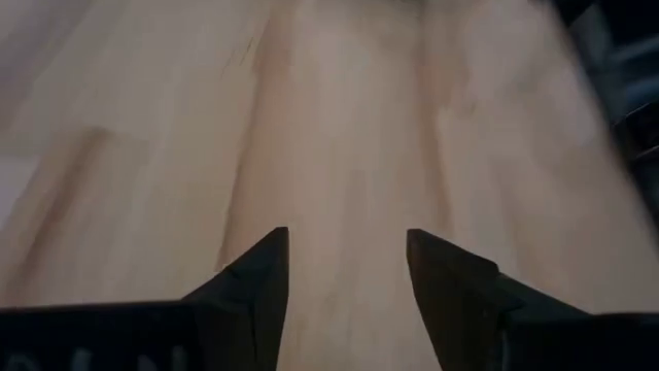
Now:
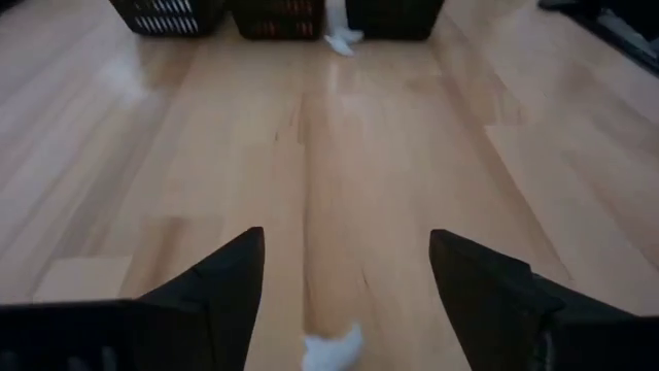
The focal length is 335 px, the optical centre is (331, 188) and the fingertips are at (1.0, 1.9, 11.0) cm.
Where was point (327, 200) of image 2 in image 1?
[267, 152]
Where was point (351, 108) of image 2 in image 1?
[319, 49]
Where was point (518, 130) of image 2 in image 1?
[466, 120]
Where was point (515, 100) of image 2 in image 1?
[474, 86]
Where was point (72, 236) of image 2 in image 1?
out of view
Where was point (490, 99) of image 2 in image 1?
[453, 77]
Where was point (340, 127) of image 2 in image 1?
[302, 67]
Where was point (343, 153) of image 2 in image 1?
[296, 101]
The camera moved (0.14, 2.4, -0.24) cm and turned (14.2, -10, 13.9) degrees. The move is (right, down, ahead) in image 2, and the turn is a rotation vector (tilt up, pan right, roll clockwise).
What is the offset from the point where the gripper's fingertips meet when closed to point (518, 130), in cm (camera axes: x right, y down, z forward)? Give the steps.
Match in image 1: (466, 120)
Lens distortion: small
Corrected for the turn = (466, 120) rotated by (-14.2, 10, -13.9) degrees = (522, 162)
Parallax in y = 162 - 130 = 32 px
Pixels from centre = 162 - 188 = -26 px
Depth = (focal length · move down - pixels from centre · move ahead) / parallax = (335 · 2.4 - (-26) · (-0.24)) / 32 = (804 - 6.24) / 32 = 797.76 / 32 = 24.9 cm
Right of the camera = (x - centre x) · depth / focal length = (518 - 331) · 24.9 / 335 = 13.9 cm
Down from the camera = (y - centre y) · depth / focal length = (130 - 188) · 24.9 / 335 = -4.3 cm
Offset = (right, down, depth) - fingertips = (13.9, -4.3, 24.9) - (1.0, 1.9, 11.0) = (12.9, -6.2, 13.9) cm
Between the fingers? no
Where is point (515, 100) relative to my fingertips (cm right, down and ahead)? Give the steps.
Match in image 1: (474, 86)
Lens distortion: small
Corrected for the turn = (474, 86) rotated by (-14.2, 10, -13.9) degrees = (517, 128)
Parallax in y = 128 - 100 = 28 px
Pixels from centre = 128 - 188 = -60 px
Depth = (focal length · move down - pixels from centre · move ahead) / parallax = (335 · 2.4 - (-60) · (-0.24)) / 28 = (804 - 14.4) / 28 = 789.6 / 28 = 28.2 cm
Right of the camera = (x - centre x) · depth / focal length = (515 - 331) · 28.2 / 335 = 15.5 cm
Down from the camera = (y - centre y) · depth / focal length = (100 - 188) · 28.2 / 335 = -7.4 cm
Offset = (right, down, depth) - fingertips = (15.5, -7.4, 28.2) - (1.0, 1.9, 11.0) = (14.5, -9.3, 17.2) cm
Between the fingers? no
